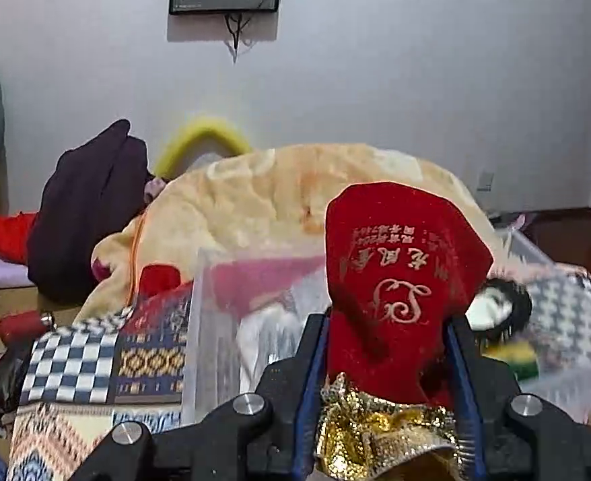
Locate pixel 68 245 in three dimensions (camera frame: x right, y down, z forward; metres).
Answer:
(-0.459, 0.015, 0.741)

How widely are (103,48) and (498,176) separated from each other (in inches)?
73.91

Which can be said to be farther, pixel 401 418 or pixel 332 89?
pixel 332 89

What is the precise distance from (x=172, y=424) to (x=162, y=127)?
144.6 cm

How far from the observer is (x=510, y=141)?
5.832 ft

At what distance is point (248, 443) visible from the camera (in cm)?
7.4

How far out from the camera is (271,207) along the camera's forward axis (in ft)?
2.674

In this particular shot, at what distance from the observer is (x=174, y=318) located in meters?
0.422

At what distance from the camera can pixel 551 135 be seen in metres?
1.793

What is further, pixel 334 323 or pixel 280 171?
pixel 280 171

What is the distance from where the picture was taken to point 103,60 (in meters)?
1.357

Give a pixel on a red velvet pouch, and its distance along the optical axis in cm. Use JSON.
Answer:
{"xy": [398, 290], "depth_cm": 10.7}

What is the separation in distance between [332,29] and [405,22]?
0.305 m

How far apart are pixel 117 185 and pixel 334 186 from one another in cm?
46.7

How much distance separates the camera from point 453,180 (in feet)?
3.048

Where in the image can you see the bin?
(219, 326)

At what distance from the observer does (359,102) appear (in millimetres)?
1592

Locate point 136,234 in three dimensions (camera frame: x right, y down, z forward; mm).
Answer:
(-299, -9, 735)
